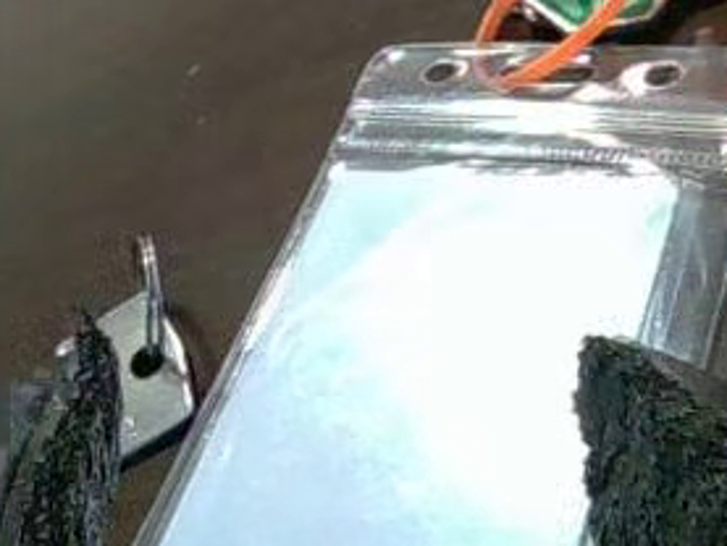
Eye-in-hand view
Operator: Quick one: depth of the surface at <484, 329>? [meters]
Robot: 0.152 meters
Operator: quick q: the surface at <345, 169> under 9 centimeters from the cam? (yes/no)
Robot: no
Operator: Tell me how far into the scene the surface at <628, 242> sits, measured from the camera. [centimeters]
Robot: 15.2 centimeters
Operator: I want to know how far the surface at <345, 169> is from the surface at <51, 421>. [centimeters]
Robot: 9.9 centimeters
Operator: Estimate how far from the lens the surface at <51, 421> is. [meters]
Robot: 0.087 meters
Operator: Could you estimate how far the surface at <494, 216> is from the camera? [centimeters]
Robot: 16.2 centimeters
